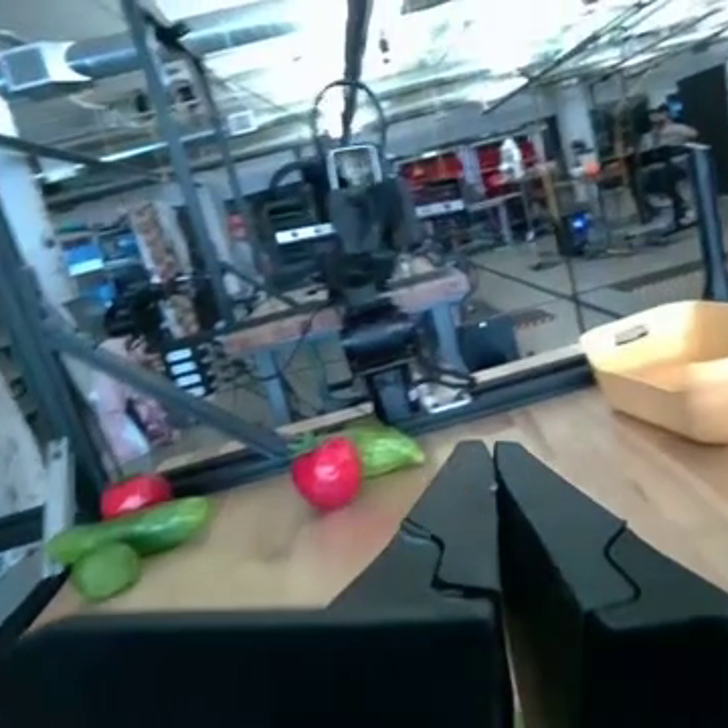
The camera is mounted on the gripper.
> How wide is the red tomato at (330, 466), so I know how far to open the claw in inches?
2.4 inches
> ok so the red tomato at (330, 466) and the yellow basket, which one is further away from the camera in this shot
the red tomato
